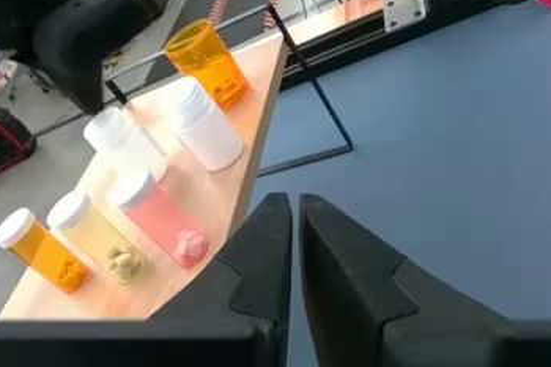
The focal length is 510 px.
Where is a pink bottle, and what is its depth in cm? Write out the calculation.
Location: (137, 197)
Edge pixels: (146, 233), (174, 201)
Size in the image = √((174 - 146)² + (233 - 201)²) = 43 px
Physical size ≈ 2.3 cm
Distance from the camera = focal length × physical size / size in the image = 510 × 2.3 / 43 = 27.3 cm
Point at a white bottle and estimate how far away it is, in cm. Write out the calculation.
Location: (200, 123)
Edge pixels: (181, 140), (219, 109)
Size in the image = √((219 - 181)² + (140 - 109)²) = 49 px
Physical size ≈ 3.2 cm
Distance from the camera = focal length × physical size / size in the image = 510 × 3.2 / 49 = 33.3 cm
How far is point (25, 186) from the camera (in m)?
3.11
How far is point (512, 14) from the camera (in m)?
0.55
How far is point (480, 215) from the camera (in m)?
0.39
